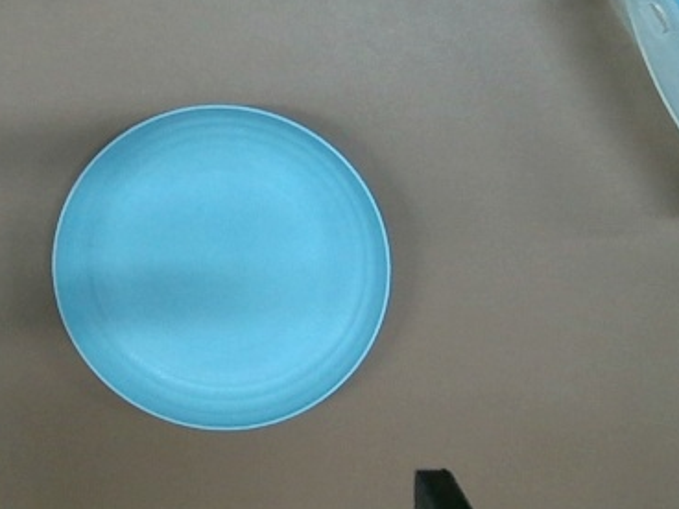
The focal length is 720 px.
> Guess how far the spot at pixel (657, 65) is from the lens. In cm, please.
37.0 cm
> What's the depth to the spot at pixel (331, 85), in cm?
41.7 cm
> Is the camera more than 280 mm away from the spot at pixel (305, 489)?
Yes
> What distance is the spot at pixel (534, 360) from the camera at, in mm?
472 mm
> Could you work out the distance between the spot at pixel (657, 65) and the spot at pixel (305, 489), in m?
0.329 m
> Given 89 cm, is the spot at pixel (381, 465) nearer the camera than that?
Yes
